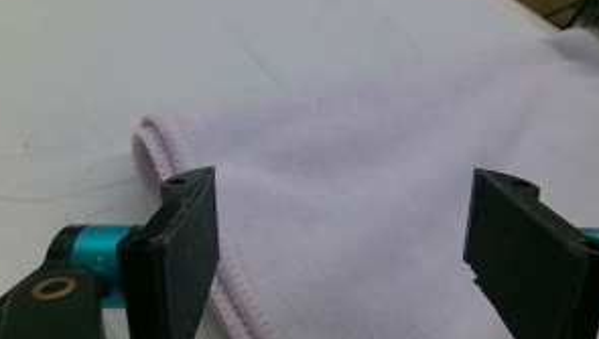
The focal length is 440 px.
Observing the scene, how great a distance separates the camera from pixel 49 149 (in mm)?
165

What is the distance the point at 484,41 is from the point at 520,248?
327 millimetres

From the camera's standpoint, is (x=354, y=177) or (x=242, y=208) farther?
(x=354, y=177)

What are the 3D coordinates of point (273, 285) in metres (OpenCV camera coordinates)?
(-0.008, 0.038, 0.143)

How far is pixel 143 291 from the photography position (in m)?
0.07

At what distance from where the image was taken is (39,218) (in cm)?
14.5

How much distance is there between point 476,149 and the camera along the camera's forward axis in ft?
0.78

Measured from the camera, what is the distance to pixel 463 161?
0.741 ft

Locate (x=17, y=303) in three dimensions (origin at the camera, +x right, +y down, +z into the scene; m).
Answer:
(-0.039, 0.019, 0.061)

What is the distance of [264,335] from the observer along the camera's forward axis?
131 millimetres

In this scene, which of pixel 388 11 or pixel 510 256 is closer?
pixel 510 256

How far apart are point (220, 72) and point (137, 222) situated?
0.338 ft

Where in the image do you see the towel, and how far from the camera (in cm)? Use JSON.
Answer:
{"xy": [439, 187], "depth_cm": 20.6}

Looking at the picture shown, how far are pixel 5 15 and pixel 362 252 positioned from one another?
0.657ft

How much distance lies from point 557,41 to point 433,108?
21.0 cm

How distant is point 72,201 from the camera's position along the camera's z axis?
0.499ft

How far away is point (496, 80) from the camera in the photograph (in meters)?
0.29
